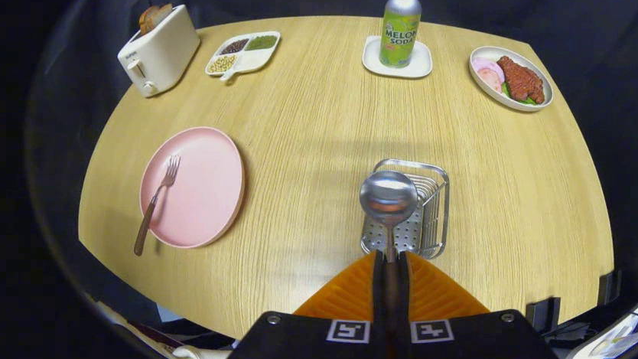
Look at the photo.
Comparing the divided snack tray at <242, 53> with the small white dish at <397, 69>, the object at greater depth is the divided snack tray.
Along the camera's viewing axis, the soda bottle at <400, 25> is thirty centimetres out.
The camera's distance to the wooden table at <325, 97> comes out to thirty-nine centimetres.
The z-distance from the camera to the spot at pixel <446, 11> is forty-eight centimetres.
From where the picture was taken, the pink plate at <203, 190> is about thirty-four centimetres away.
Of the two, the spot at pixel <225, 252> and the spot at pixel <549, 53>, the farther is the spot at pixel <549, 53>.
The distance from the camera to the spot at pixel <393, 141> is thirty-four centimetres.
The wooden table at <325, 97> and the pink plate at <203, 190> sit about twenty-five centimetres from each other.
